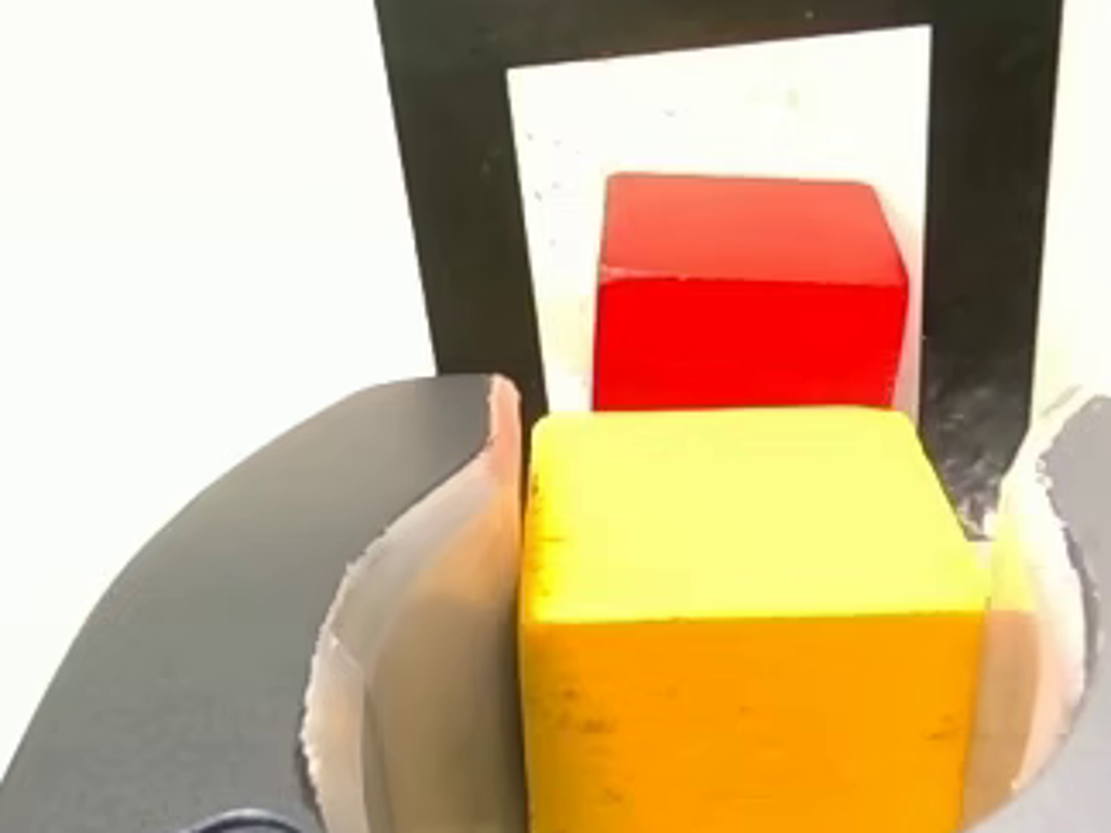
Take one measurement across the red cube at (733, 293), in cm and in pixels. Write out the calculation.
True size ≈ 3.9 cm
Opposite edges: (598, 293), (906, 293)
Apparent size = 906 − 598 = 308 px
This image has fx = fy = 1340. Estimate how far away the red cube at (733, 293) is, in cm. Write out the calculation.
Depth = focal length × true size ÷ apparent size = 1340 × 3.9 ÷ 308 = 17.0 cm
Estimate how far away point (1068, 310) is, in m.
0.210
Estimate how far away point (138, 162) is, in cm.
21.1
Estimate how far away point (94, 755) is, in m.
0.079
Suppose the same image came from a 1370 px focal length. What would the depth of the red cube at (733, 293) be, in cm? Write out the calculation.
Depth = focal length × true size ÷ apparent size = 1370 × 3.9 ÷ 308 = 17.3 cm
